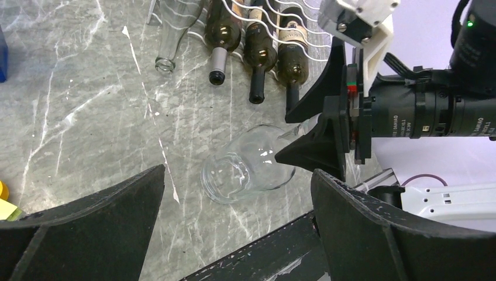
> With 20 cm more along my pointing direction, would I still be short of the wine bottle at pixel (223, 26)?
yes
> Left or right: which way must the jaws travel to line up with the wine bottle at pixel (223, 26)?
left
